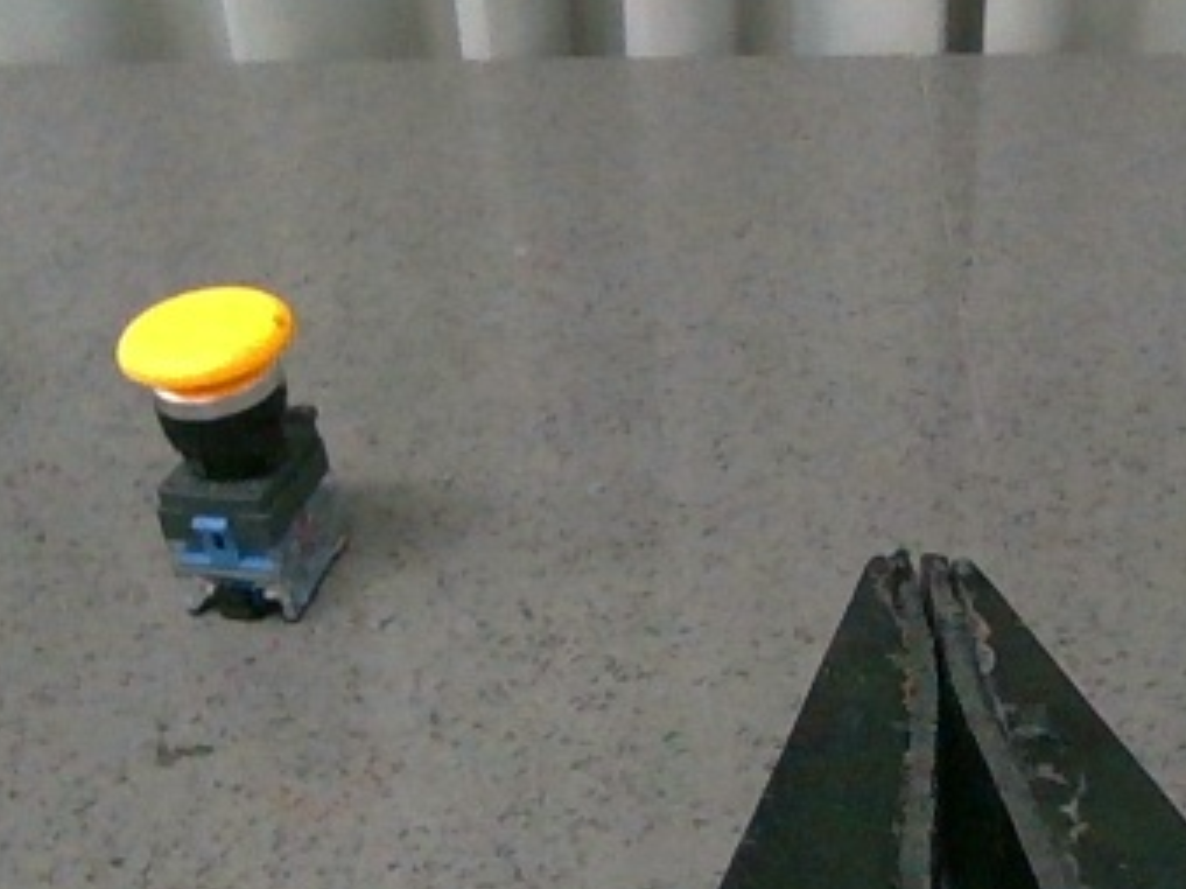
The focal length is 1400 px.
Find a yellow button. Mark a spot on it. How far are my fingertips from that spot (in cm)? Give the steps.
Where the fingertips would meet: at (866, 599), depth ≈ 10.0 cm
Yellow button: at (208, 341), depth ≈ 31.0 cm
Forward = object depth − fingertip depth = 31.0 − 10.0 = 21.0 cm
Right of the fingertips ≈ -13.0 cm
Down from the fingertips ≈ -1.0 cm
Total distance = √(forward² + right² + down²) = √(21.0² + (-13.0)² + (-1.0)²) = 24.7 cm
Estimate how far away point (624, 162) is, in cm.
56.7
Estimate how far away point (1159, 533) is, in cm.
36.7
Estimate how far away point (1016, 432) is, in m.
0.406
